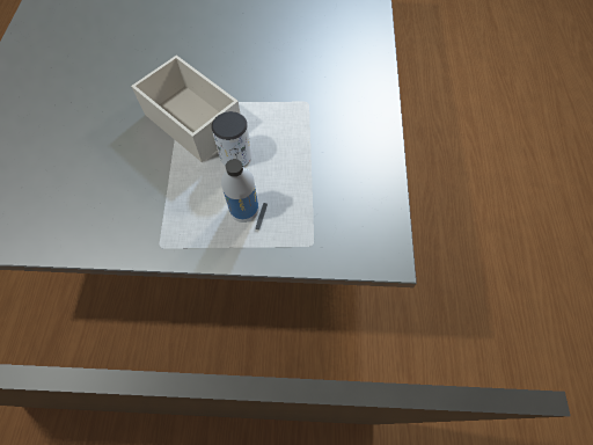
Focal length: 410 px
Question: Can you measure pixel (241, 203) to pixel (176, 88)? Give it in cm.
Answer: 41.1

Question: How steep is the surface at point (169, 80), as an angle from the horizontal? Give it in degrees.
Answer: 90

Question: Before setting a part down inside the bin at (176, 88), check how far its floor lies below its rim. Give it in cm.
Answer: 8.7

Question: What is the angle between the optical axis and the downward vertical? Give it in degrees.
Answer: 27

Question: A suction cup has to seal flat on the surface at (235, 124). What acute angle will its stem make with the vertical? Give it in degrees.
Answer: 0

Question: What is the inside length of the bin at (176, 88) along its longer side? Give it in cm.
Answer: 19.3

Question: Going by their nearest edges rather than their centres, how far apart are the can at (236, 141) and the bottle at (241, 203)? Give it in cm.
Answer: 7.3

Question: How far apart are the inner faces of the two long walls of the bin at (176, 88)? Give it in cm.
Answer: 11.7

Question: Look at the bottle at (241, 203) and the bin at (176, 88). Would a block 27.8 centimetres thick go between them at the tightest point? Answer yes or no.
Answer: no

